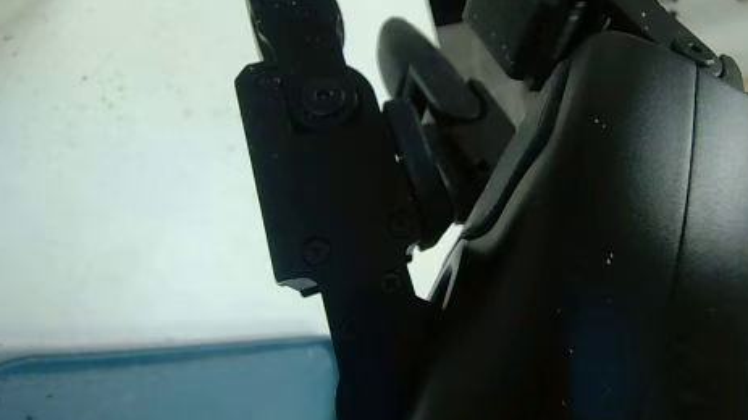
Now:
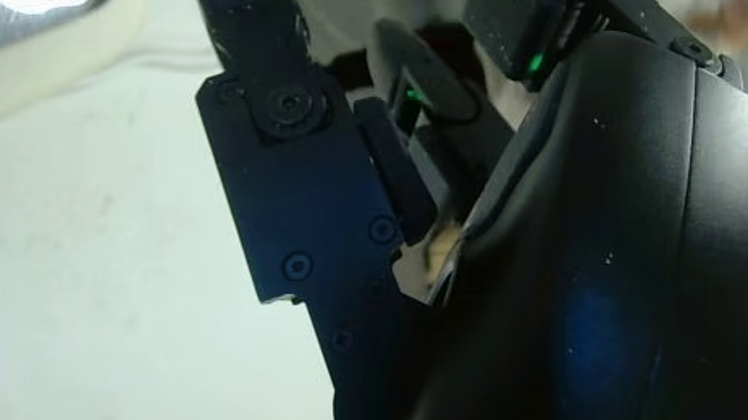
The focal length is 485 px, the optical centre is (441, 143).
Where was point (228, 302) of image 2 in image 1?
hidden
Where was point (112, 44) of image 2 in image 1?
out of view
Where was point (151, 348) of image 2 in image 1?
hidden
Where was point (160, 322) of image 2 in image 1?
hidden
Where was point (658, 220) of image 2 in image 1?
on the gripper
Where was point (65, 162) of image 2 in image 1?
[228, 32]
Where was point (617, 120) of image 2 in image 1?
on the gripper
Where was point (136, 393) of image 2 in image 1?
hidden
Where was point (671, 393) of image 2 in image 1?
on the gripper
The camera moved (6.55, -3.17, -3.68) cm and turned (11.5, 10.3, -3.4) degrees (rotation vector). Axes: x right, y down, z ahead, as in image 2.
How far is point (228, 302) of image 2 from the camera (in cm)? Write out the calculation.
Match in image 1: hidden, so can't triangulate
Depth: about 43.7 cm
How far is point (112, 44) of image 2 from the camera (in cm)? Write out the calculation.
Match in image 1: out of view, so can't triangulate
Depth: about 16.8 cm
